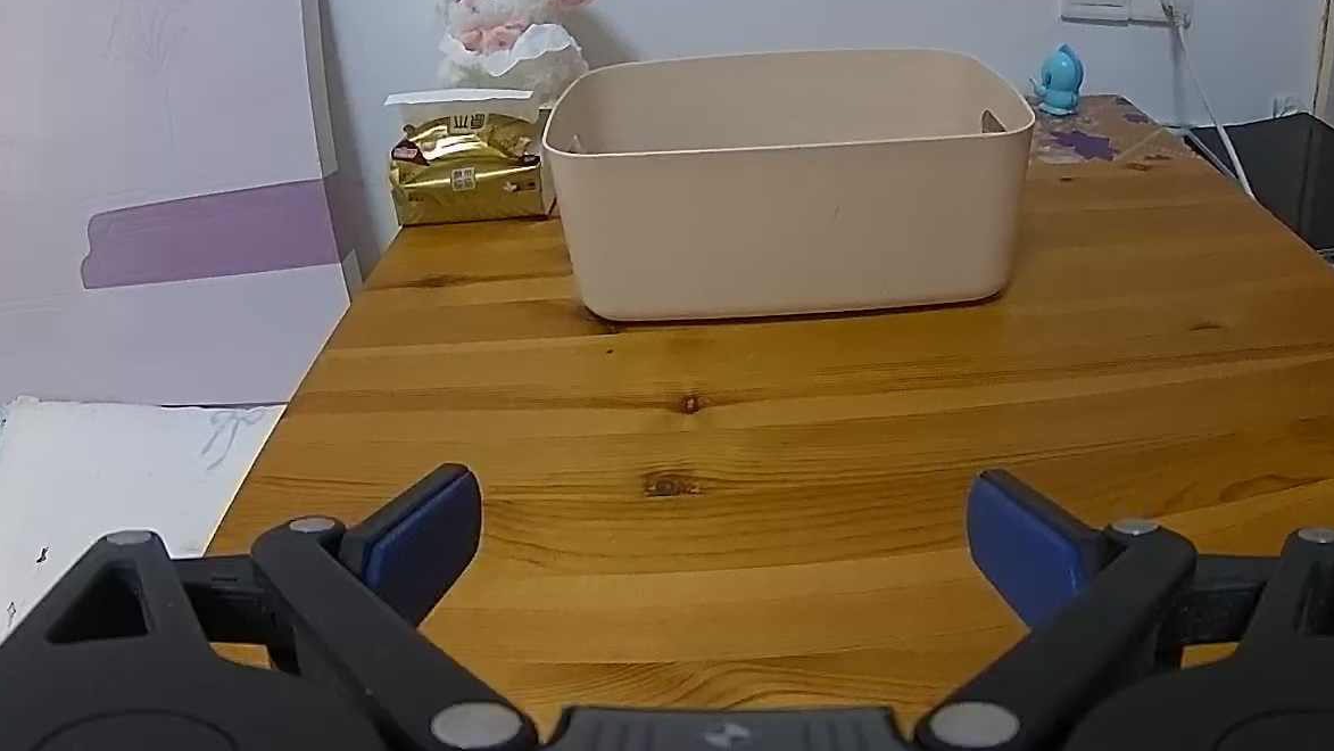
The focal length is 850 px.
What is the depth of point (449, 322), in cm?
55.2
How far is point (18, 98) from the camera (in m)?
0.746
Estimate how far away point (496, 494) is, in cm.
40.3
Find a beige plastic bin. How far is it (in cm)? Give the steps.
Pixel: (789, 181)
Endpoints: (555, 195), (1026, 174)
Size in pixels = √((1026 − 555)² + (195 − 174)²) = 471 px
Real size ≈ 27.6 cm
Distance from the camera = focal length × real size / size in pixels = 850 × 27.6 / 471 = 49.8 cm
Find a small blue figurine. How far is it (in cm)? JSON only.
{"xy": [1059, 79], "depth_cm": 81.8}
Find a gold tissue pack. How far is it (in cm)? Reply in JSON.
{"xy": [467, 175], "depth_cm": 67.0}
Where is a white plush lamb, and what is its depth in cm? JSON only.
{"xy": [511, 10], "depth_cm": 72.8}
